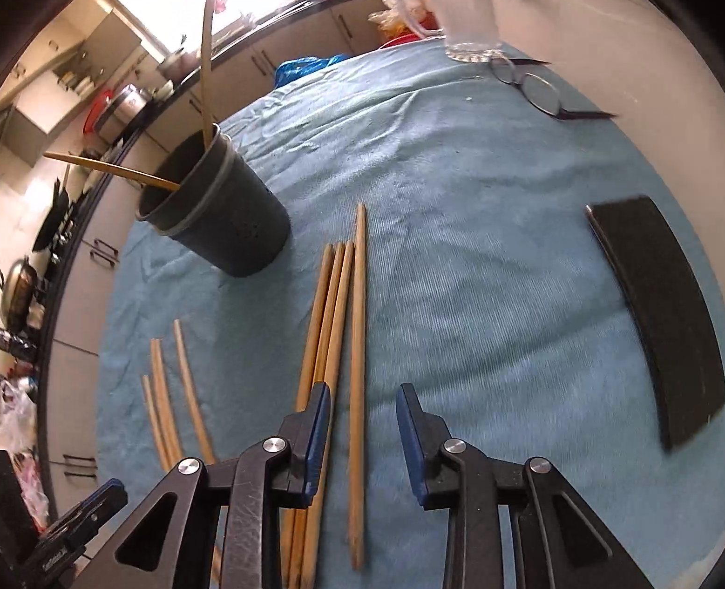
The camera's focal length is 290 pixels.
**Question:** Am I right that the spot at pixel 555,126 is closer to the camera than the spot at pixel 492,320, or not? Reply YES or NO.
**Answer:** NO

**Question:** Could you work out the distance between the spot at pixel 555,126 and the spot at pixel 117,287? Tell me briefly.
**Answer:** 0.595 m

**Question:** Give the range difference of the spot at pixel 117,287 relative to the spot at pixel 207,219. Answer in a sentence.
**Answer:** The spot at pixel 117,287 sits 0.176 m further back.

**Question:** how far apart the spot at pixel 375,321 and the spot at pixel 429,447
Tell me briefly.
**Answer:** 0.097 m or so.

